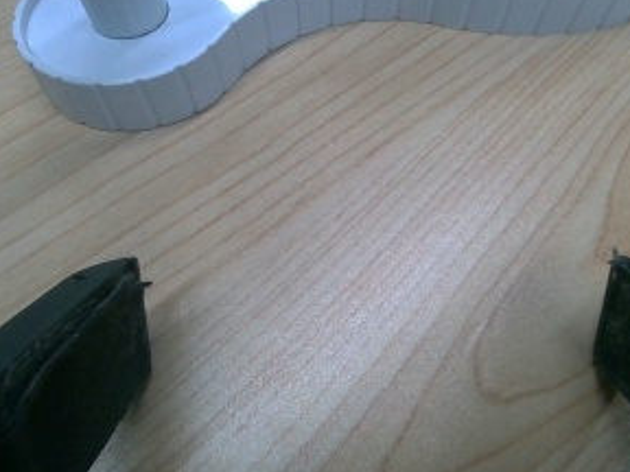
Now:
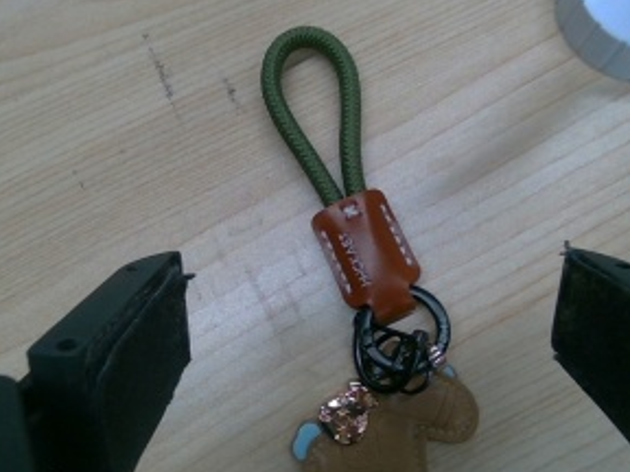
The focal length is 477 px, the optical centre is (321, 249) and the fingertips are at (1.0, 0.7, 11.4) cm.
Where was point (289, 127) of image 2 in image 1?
out of view
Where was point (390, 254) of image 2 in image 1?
out of view
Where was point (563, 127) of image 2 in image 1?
[28, 200]
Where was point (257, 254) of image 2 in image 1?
out of view
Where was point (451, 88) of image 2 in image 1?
out of view
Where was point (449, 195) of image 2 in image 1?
out of view
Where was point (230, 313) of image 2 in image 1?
out of view
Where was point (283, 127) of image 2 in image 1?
out of view
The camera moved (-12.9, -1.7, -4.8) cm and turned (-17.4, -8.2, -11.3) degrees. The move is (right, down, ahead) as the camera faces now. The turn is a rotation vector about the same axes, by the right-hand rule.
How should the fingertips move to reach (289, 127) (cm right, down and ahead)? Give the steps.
Same point in image 1: out of view, so can't triangulate
Estimated depth ≈ 15.9 cm
Right of the camera = (x − centre x) × depth / focal length = (289 − 321) × 15.9 / 477 = -1.1 cm
Down from the camera = (y − centre y) × depth / focal length = (127 − 249) × 15.9 / 477 = -4.1 cm
From the fingertips = (right, down, depth) − fingertips = (-1.1, -4.1, 15.9) − (1.0, 0.7, 11.4) = (-2.1, -4.8, 4.5) cm
Would closing now pinch that exact spot? no
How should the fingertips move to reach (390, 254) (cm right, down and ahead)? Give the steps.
Same point in image 1: out of view, so can't triangulate
Estimated depth ≈ 14.7 cm
Right of the camera = (x − centre x) × depth / focal length = (390 − 321) × 14.7 / 477 = 2.1 cm
Down from the camera = (y − centre y) × depth / focal length = (254 − 249) × 14.7 / 477 = 0.2 cm
From the fingertips = (right, down, depth) − fingertips = (2.1, 0.2, 14.7) − (1.0, 0.7, 11.4) = (1.1, -0.5, 3.3) cm
Would closing now pinch that exact spot? no
